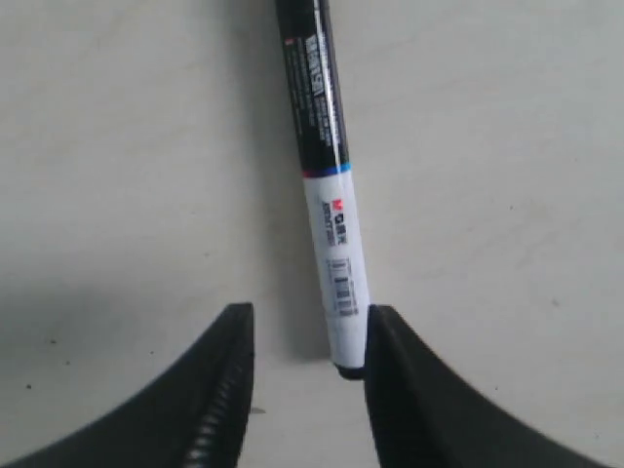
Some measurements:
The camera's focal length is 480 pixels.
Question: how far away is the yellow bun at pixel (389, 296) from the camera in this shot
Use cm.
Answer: Not in the image

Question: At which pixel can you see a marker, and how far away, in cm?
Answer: (334, 229), 14.6 centimeters

